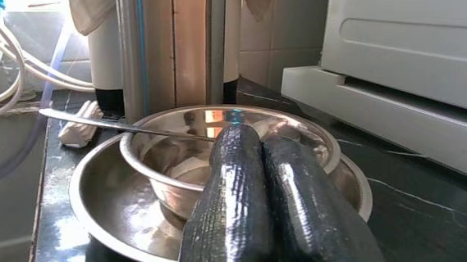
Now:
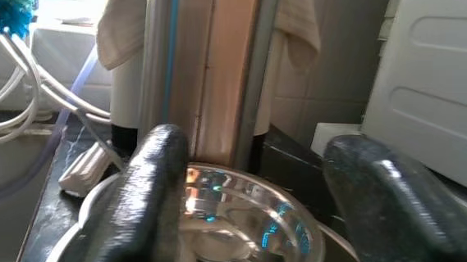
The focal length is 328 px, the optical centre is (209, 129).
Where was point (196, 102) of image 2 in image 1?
[170, 46]
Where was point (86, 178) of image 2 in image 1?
[83, 129]
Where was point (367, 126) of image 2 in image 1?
[325, 60]
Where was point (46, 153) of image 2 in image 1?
[37, 128]
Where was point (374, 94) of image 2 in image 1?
[327, 30]
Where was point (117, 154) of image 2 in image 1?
[104, 115]
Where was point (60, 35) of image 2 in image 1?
[30, 17]
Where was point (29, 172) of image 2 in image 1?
[24, 149]
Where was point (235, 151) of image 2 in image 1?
[209, 88]
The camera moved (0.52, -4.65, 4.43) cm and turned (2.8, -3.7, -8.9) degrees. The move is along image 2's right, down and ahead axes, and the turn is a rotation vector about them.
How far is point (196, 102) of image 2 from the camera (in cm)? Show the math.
Same point in image 1: (170, 46)
Lens distortion: small
Without the rotation = (170, 46) rotated by (-2.8, 3.7, 8.9) degrees = (203, 60)
Disparity in y = 60 − 102 = -42 px
Pixels from centre = 60 − 129 = -69 px
Depth = (focal length × move down − pixels from centre × move ahead) ÷ disparity = (328 × (-4.65) − (-69) × 4.43) ÷ (-42) = (-1525.2 − (-305.67)) ÷ (-42) = -1219.53 ÷ (-42) = 29.0 cm
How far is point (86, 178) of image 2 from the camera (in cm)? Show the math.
Same point in image 1: (83, 129)
Lens distortion: small
Without the rotation = (83, 129) rotated by (-2.8, 3.7, 8.9) degrees = (107, 127)
Disparity in y = 127 − 178 = -51 px
Pixels from centre = 127 − 129 = -2 px
Depth = (focal length × move down − pixels from centre × move ahead) ÷ disparity = (328 × (-4.65) − (-2) × 4.43) ÷ (-51) = (-1525.2 − (-8.86)) ÷ (-51) = -1516.34 ÷ (-51) = 29.7 cm
